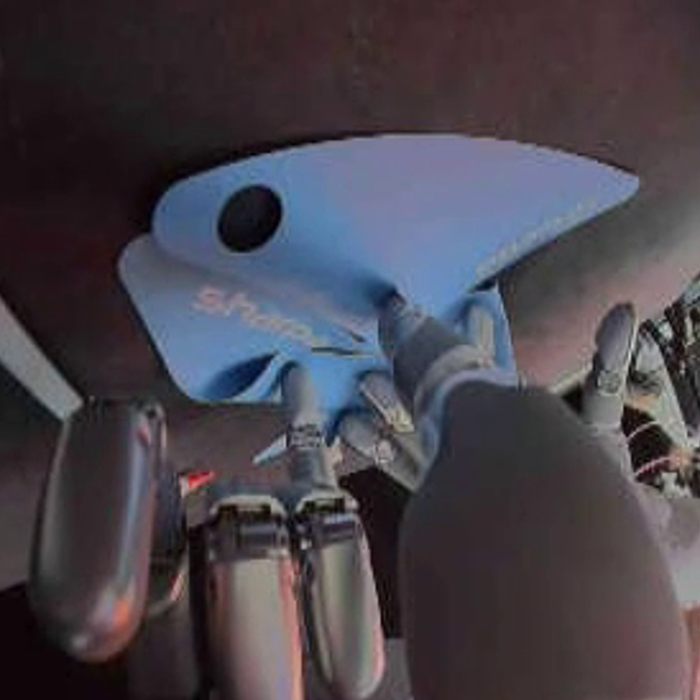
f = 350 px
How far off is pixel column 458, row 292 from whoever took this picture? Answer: Approximately 15.3 centimetres
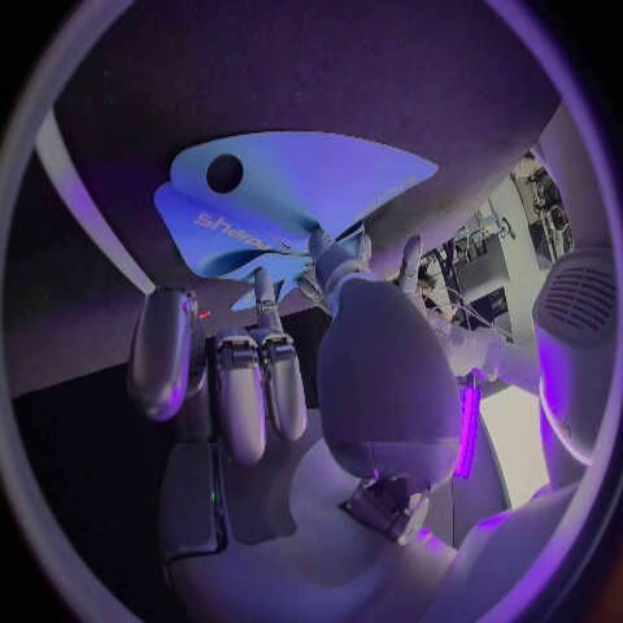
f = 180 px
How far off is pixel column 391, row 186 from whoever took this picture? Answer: Approximately 11.8 centimetres
